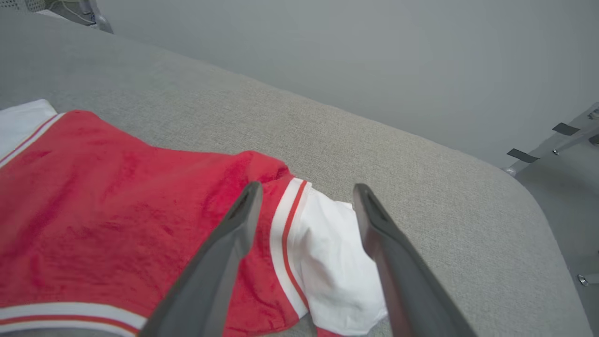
Input: i need the depth for the surface at x=358, y=288
Tell me briefly.
Output: 150 millimeters or so.
Input: Is the surface at x=434, y=266 more remote from the camera than the surface at x=112, y=94?
Output: No.
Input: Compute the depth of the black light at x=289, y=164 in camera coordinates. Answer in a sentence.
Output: I can't see the black light here.
Input: Which of the white sleeve at x=336, y=253 and the surface at x=187, y=285 is the camera farther from? Answer in a sentence.
Output: The white sleeve at x=336, y=253 is further away.
